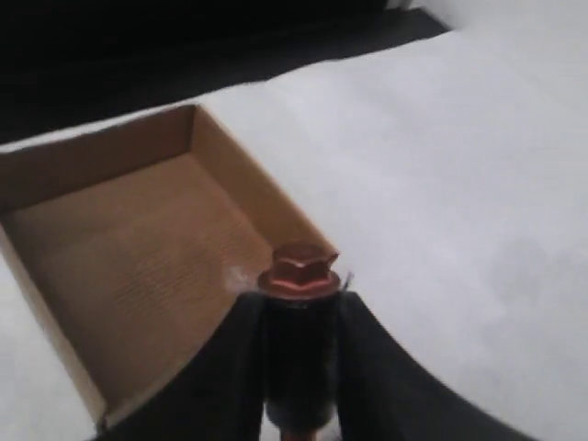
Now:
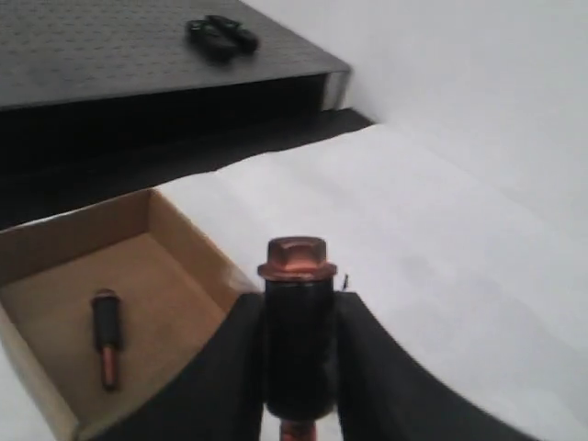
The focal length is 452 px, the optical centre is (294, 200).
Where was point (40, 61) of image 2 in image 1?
out of view
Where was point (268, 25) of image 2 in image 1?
out of view
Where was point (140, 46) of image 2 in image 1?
out of view
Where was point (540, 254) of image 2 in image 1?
[562, 198]
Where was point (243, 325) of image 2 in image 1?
on the gripper
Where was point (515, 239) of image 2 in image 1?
[537, 181]
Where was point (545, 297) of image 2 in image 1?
[566, 244]
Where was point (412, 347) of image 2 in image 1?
[425, 299]
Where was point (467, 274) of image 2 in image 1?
[484, 219]
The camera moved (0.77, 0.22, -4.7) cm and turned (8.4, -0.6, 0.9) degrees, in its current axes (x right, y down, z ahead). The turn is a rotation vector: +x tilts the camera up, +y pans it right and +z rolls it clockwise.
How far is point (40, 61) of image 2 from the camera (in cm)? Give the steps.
Same point in image 1: out of view, so can't triangulate
Estimated depth ≈ 53.8 cm
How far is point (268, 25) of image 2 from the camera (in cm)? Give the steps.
Same point in image 1: out of view, so can't triangulate
Estimated depth ≈ 84.4 cm
